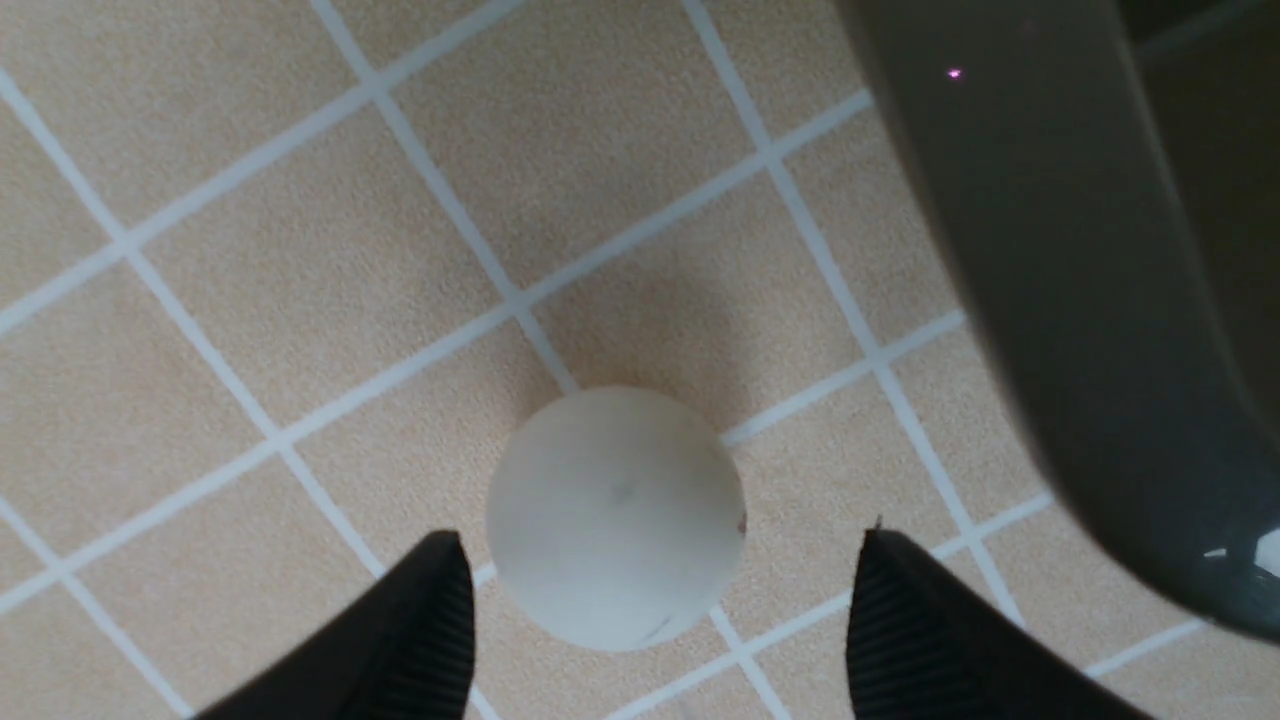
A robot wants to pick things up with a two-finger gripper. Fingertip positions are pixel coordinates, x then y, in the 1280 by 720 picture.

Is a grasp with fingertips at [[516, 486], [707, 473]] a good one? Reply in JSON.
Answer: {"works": false, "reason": "too_narrow"}

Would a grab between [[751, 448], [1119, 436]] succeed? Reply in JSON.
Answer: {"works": false, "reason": "finger_hits_object"}

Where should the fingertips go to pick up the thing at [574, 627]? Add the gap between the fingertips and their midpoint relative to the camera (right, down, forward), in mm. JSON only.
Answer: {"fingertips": [[425, 469], [795, 471]], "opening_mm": 59, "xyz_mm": [-5, 16, 144]}

